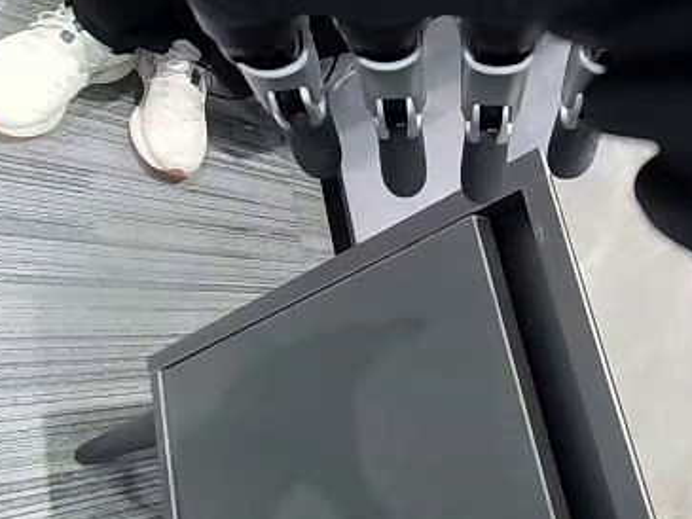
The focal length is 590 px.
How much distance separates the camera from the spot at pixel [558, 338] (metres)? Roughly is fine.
0.28 m.
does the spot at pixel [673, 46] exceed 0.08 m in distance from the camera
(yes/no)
No.
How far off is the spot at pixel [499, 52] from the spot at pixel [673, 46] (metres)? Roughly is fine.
0.08 m.
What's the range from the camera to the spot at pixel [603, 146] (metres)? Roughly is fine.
0.27 m.
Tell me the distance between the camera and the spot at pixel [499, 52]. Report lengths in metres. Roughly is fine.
0.12 m.
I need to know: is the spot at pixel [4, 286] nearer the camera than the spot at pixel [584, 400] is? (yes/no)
No.
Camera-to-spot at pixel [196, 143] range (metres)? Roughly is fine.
0.87 m.
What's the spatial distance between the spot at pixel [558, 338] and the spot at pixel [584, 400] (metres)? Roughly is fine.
0.03 m.
